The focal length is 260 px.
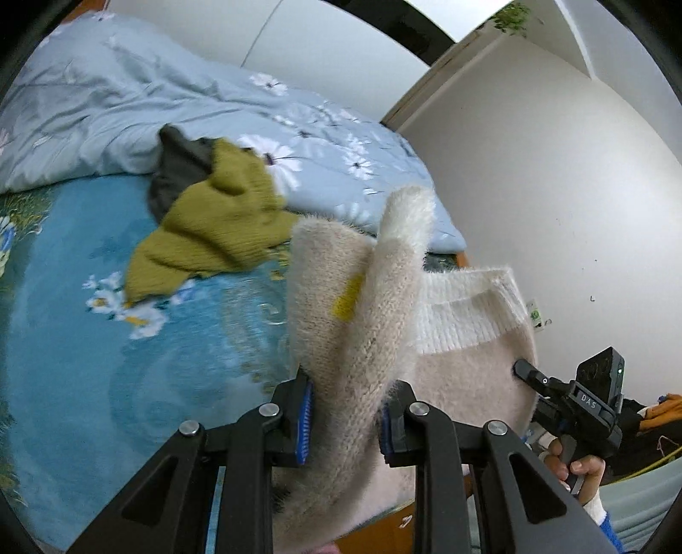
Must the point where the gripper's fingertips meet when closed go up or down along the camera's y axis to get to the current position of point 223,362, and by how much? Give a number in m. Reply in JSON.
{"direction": "down", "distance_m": 0.088}

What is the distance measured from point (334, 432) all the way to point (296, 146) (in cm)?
79.9

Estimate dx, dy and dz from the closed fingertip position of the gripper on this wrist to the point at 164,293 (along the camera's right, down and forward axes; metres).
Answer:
(-0.313, -0.032, 0.259)

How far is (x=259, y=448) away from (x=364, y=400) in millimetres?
40

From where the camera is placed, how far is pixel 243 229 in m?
0.494

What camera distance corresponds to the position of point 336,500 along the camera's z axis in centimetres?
8.4

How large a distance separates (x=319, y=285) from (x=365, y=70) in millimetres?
1531

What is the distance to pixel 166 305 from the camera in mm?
392

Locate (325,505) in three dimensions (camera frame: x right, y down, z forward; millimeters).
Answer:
(-6, 88, 82)

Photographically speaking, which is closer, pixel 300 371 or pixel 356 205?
pixel 300 371

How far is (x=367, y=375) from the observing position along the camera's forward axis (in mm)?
89

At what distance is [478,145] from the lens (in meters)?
2.007

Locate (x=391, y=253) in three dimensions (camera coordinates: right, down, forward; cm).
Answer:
(2.1, -1.6, 10.5)

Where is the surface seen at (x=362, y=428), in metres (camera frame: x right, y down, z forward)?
(0.008, 0.049, 0.085)

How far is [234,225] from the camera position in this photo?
0.484 m

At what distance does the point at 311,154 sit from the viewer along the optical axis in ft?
2.398

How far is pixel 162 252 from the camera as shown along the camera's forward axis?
1.309ft

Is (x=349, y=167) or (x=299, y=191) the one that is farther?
(x=349, y=167)

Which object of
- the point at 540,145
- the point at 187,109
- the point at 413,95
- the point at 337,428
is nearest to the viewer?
the point at 337,428

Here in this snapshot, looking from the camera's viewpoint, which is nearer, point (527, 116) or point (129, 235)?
point (129, 235)

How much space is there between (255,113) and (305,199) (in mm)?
416

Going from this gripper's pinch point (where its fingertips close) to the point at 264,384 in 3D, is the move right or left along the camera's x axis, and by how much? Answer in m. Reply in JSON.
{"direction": "left", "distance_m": 0.136}

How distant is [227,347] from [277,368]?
100 millimetres

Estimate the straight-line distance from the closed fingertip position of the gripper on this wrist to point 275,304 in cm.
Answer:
41.5

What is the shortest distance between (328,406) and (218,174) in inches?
20.67

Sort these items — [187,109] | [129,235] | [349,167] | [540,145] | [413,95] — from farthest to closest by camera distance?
[413,95] > [540,145] > [349,167] > [187,109] > [129,235]

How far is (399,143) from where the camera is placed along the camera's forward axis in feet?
3.978
